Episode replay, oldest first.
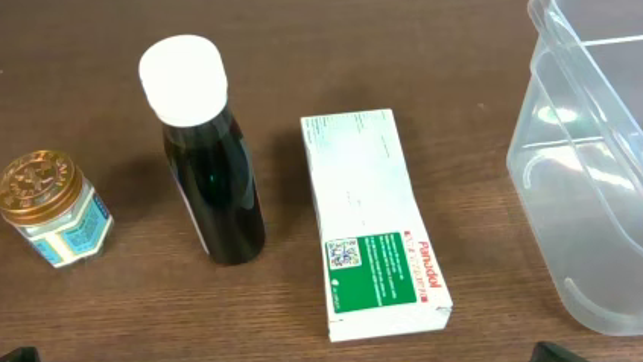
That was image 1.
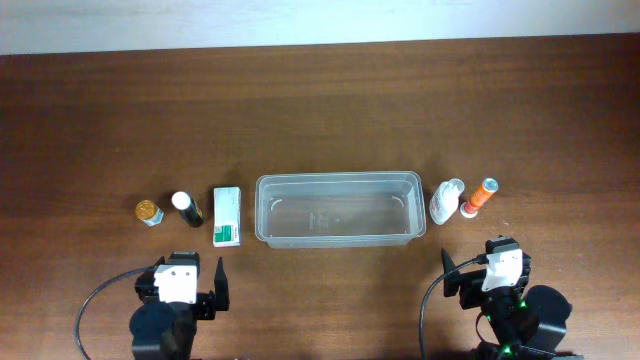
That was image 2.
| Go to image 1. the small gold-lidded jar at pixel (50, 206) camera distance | 21.8 centimetres. |
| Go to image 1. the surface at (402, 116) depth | 31.1 centimetres. |
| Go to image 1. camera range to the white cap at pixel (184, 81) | 17.2 centimetres. |
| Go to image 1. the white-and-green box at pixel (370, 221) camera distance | 22.5 centimetres. |
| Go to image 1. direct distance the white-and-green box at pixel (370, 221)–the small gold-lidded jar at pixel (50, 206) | 14.6 centimetres. |
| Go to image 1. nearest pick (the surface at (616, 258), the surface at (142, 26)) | The surface at (616, 258). |
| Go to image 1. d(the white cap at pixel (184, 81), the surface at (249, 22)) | 23.3 centimetres. |
